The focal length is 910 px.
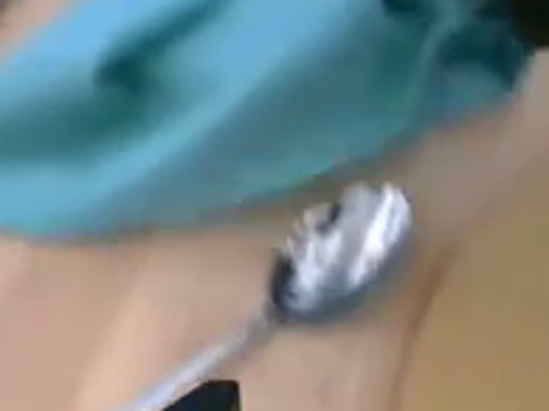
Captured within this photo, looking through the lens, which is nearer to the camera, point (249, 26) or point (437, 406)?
point (437, 406)

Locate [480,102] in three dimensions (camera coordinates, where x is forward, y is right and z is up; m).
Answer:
(0.391, 0.089, 0.044)

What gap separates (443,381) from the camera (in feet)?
1.00

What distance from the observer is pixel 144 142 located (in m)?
0.36

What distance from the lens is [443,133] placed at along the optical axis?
38.2cm

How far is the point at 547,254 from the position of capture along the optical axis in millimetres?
341

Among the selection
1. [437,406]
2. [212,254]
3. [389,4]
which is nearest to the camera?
[437,406]

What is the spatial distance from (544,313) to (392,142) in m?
0.10

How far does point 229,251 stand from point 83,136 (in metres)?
0.07

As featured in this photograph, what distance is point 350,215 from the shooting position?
31.8 cm

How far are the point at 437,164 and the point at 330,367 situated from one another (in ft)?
0.35

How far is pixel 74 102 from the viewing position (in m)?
0.36

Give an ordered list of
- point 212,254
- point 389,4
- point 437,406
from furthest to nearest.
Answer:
point 389,4 → point 212,254 → point 437,406

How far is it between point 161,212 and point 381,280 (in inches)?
3.46

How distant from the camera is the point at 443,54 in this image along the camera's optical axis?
14.89 inches

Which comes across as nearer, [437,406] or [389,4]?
[437,406]

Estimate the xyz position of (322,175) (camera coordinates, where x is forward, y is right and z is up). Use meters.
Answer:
(0.362, 0.019, 0.011)

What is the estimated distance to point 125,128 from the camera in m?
0.36

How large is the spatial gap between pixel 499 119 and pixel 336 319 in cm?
12.7

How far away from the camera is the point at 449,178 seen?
14.39 inches

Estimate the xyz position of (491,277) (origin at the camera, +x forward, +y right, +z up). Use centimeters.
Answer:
(33.3, 8.1, -2.7)

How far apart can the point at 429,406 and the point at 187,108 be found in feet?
0.49

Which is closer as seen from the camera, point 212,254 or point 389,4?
point 212,254
